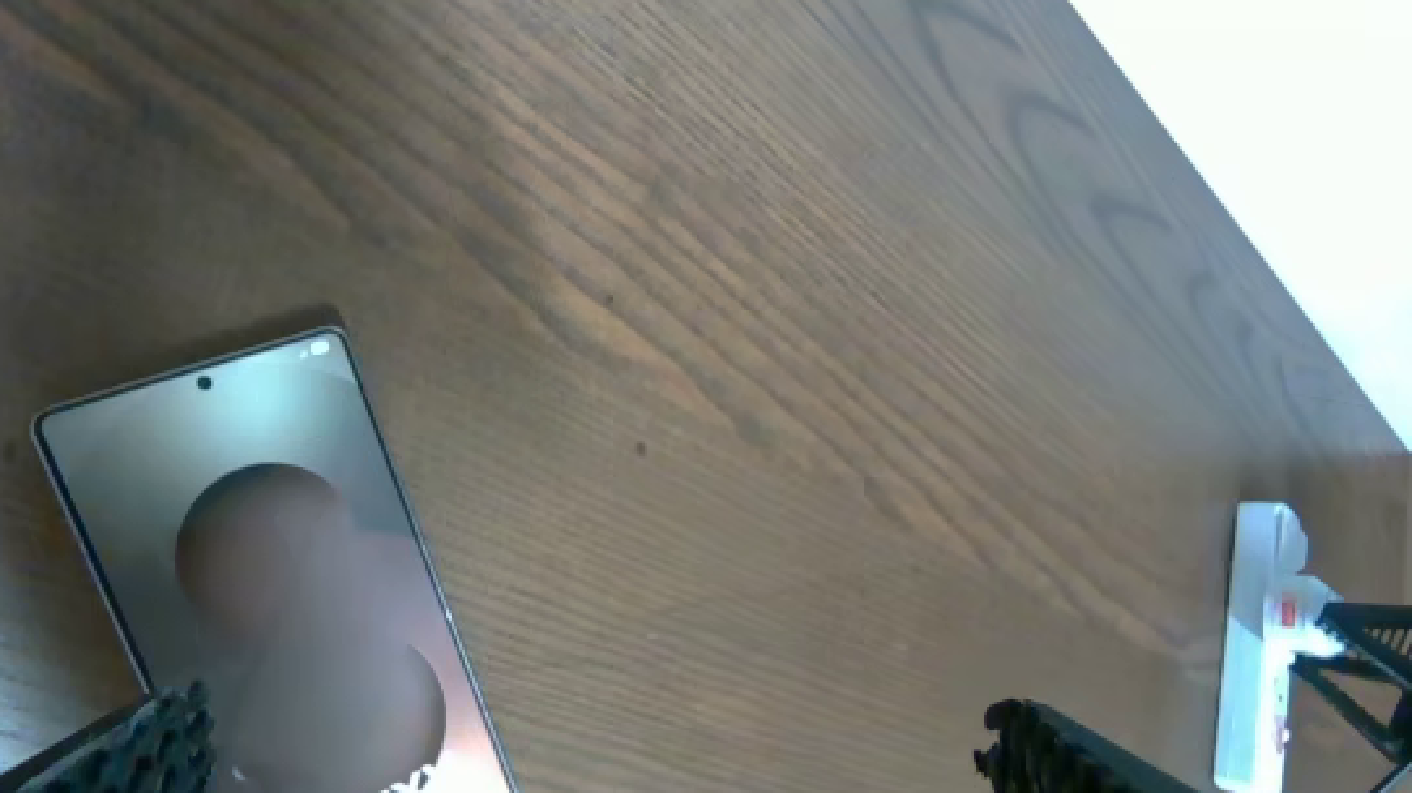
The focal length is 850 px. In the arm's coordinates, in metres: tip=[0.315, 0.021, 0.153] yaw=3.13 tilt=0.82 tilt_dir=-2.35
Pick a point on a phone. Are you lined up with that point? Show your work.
Phone: pixel (215, 463)
Going straight down, the gripper lands at: (261, 621)
Error right in the picture ≈ -0.013 m
Error up in the picture ≈ 0.041 m
Picture right, in the arm's axes = (cos(yaw), sin(yaw)) = (cos(3.13), sin(3.13)) = (-1.000, 0.012)
Picture up, in the arm's axes = (-sin(yaw), cos(yaw)) = (-0.012, -1.000)
Move = error right * picture right + error up * picture up = -0.013 * (-1.000, 0.012) + 0.041 * (-0.012, -1.000) = (0.013, -0.041) m
Goal = tip + move = (0.315, 0.021) + (0.013, -0.041) = (0.328, -0.020) m
Distance to move = sqrt(0.013^2 + (-0.041)^2) = 0.043 m
Lined up (within 0.02 m)? 0.043 >= 0.02, so no
